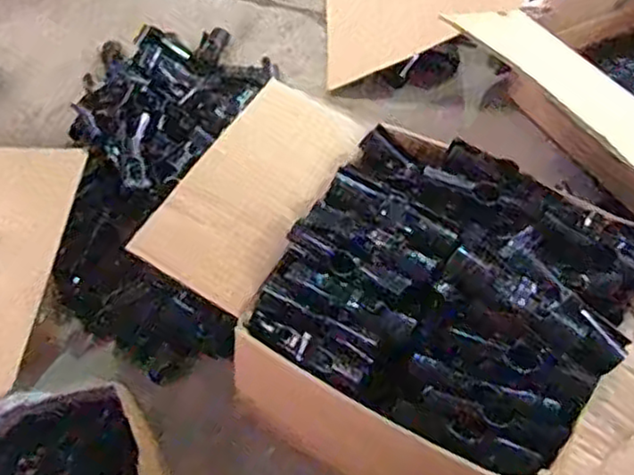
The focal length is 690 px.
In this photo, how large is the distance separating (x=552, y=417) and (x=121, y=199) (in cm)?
56.4

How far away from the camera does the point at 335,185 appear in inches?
26.47

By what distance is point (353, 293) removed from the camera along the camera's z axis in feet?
2.12

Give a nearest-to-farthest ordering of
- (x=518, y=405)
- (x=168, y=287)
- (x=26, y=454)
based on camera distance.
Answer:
1. (x=518, y=405)
2. (x=26, y=454)
3. (x=168, y=287)

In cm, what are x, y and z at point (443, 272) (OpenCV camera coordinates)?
(11.7, 3.1, 62.9)

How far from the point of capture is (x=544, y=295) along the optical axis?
1.977ft

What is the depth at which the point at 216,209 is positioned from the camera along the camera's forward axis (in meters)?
0.73

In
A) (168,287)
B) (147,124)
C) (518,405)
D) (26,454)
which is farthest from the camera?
(147,124)

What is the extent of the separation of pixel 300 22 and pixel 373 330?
24.62 inches

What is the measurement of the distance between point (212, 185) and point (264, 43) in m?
0.41

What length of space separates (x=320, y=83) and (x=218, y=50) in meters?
0.16

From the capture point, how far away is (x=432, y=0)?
3.179 feet

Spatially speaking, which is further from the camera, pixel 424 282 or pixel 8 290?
pixel 8 290

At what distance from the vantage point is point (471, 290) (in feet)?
2.02

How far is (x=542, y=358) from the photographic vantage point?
584 mm

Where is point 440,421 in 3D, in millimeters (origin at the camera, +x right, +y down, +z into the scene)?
(107, 157, 594)

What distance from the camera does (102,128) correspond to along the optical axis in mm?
940

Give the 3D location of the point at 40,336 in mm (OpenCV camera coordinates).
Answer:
(-315, 112, 816)

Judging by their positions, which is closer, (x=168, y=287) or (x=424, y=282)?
(x=424, y=282)

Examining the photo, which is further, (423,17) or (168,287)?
(423,17)

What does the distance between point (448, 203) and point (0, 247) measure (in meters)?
0.49

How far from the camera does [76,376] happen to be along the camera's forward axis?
0.80 meters

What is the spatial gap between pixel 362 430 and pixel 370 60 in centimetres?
52.7
